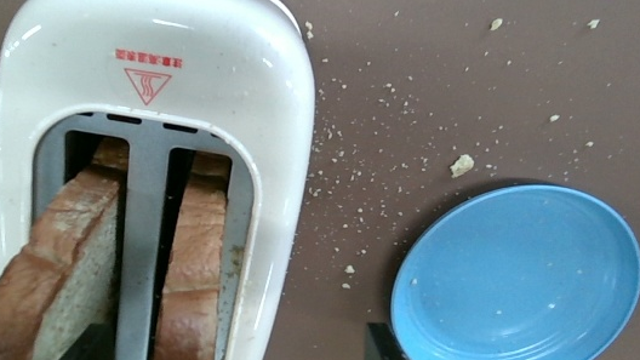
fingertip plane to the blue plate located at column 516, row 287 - 23 cm.
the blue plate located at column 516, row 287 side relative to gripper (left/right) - Right.
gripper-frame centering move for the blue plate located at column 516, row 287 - 22 cm to the right and 7 cm down.
